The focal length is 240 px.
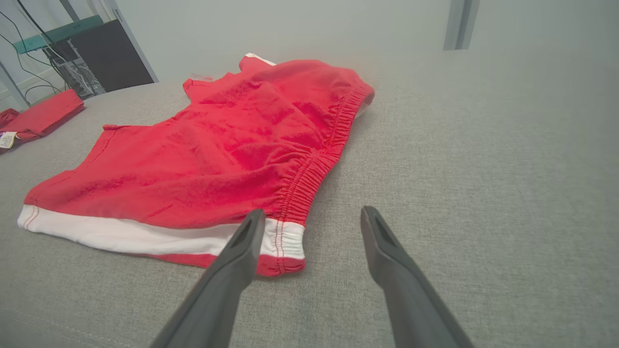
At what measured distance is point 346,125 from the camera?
0.688 feet

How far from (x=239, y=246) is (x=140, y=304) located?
0.13m

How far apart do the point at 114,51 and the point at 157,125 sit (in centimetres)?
117.9

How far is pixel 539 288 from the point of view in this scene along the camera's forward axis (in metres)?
0.12

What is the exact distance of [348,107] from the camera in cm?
21.4

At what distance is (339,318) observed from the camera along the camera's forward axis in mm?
130

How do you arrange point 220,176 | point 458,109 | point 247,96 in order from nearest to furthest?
point 220,176, point 458,109, point 247,96

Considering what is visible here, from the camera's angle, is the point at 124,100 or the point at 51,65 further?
the point at 51,65

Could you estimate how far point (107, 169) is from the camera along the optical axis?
0.804 feet

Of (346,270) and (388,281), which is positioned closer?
(388,281)

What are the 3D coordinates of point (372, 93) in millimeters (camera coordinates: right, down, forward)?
(60, -75, 226)

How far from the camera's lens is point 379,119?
24.4cm

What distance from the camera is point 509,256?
13.4cm

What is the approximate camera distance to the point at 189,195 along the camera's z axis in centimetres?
17.7

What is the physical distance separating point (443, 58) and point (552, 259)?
1.005 ft

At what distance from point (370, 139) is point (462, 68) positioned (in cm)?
19.7

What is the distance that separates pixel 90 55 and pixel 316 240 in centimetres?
137.4

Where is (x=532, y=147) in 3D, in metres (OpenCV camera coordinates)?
(0.180, -0.021, 0.187)

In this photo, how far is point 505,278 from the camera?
5.01 inches

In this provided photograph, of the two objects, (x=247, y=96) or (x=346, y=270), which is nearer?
(x=346, y=270)

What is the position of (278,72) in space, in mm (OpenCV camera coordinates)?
(-35, -120, 287)

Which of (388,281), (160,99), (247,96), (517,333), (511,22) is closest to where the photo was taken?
(388,281)

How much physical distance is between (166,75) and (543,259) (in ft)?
3.30
